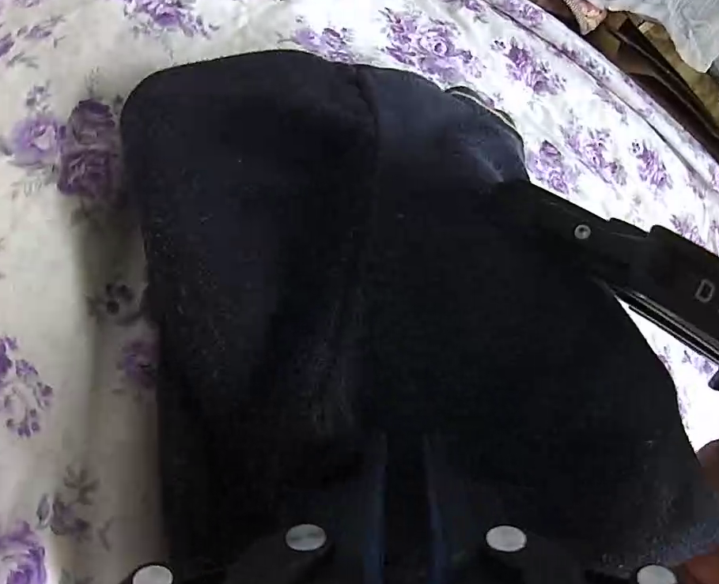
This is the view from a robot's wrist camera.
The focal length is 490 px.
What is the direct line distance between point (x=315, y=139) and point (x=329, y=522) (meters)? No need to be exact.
0.10 m
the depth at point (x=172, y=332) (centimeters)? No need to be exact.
12 cm
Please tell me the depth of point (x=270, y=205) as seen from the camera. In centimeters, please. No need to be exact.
13 cm
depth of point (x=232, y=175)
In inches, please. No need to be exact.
5 in
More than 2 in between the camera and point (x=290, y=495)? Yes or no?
yes
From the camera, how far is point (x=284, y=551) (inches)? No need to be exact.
3 in
